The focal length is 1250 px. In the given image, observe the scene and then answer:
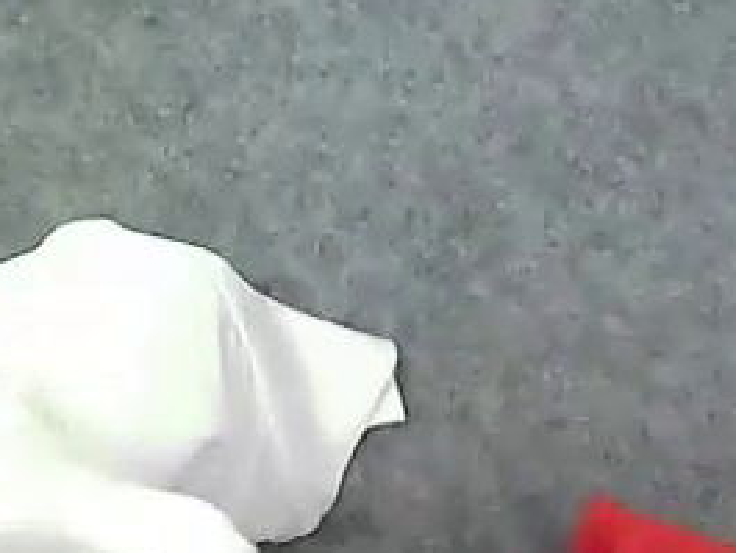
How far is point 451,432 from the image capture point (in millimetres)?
369

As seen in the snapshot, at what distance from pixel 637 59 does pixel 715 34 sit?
1.34 inches

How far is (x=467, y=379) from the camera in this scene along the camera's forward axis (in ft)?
1.23

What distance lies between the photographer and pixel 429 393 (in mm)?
371

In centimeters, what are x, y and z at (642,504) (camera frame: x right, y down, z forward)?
(8.4, 6.9, 38.1)

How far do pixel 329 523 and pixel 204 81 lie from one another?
13.7 cm

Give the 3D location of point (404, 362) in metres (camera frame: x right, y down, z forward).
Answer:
(0.011, 0.026, 0.371)

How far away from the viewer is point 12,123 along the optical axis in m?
0.35

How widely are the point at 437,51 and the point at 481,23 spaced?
0.02 metres

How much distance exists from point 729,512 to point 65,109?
234 mm

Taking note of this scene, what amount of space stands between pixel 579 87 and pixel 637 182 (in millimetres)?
37

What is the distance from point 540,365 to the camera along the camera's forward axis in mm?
386

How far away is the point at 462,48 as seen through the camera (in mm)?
414

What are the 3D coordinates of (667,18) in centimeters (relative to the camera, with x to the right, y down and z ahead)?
(10.2, -8.7, 44.5)

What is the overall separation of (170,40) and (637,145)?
15.6 cm

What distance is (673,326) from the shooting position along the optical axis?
40.5cm

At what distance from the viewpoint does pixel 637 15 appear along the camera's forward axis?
17.37 inches

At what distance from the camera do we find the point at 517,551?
36.3 centimetres
